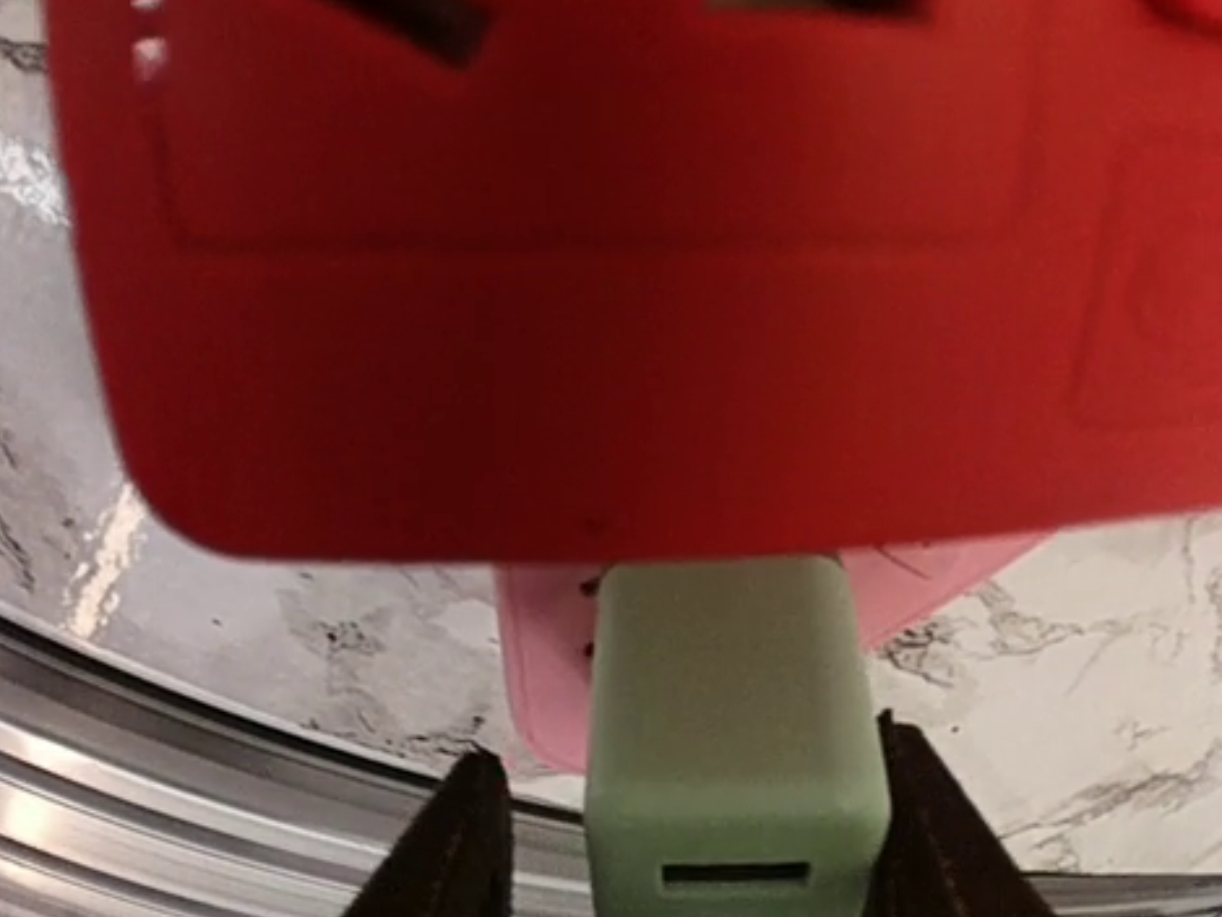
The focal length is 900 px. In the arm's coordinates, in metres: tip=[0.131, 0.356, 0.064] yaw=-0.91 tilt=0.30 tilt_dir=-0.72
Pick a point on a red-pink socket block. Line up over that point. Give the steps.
Red-pink socket block: at (545, 603)
Spot straight below the gripper: (671, 791)
Offset right in the picture ≈ -0.009 m
Offset up in the picture ≈ 0.010 m
Picture right, in the arm's axes = (cos(yaw), sin(yaw)) = (cos(-0.91), sin(-0.91)) = (0.614, -0.790)
Picture up, in the arm's axes = (-sin(yaw), cos(yaw)) = (0.790, 0.614)
Move = offset right × picture right + offset up × picture up = -0.009 × (0.614, -0.790) + 0.010 × (0.790, 0.614) = (0.002, 0.013) m
New position = tip + move = (0.131, 0.356) + (0.002, 0.013) = (0.133, 0.369) m
Distance to move = √(0.002² + 0.013²) = 0.013 m
Already lined up (within 0.02 m)? 0.013 < 0.02, so yes
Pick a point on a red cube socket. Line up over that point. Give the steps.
Red cube socket: at (696, 134)
Spot straight below the gripper: (671, 791)
Offset right in the picture ≈ -0.010 m (measured parallel to the ground, though from here the point appears right of the landing spot)
Offset up in the picture ≈ 0.079 m
Picture right, in the arm's axes = (cos(yaw), sin(yaw)) = (cos(-0.91), sin(-0.91)) = (0.614, -0.790)
Picture up, in the arm's axes = (-sin(yaw), cos(yaw)) = (0.790, 0.614)
Move = offset right × picture right + offset up × picture up = -0.010 × (0.614, -0.790) + 0.079 × (0.790, 0.614) = (0.056, 0.056) m
New position = tip + move = (0.131, 0.356) + (0.056, 0.056) = (0.187, 0.412) m
Distance to move = √(0.056² + 0.056²) = 0.079 m
Already lined up (within 0.02 m)? 0.079 ≥ 0.02, so no
